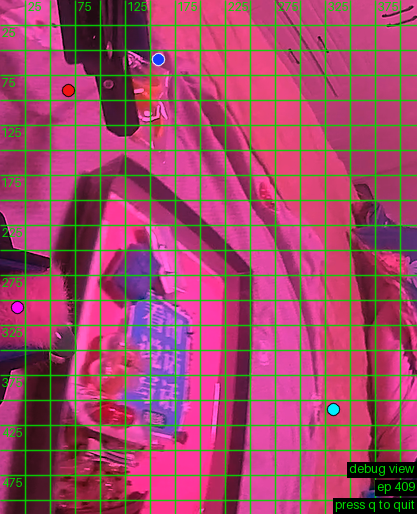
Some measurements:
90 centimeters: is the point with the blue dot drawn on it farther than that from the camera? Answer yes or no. no
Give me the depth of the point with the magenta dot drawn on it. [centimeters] around 11 centimeters
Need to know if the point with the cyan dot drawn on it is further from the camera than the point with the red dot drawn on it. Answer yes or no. yes
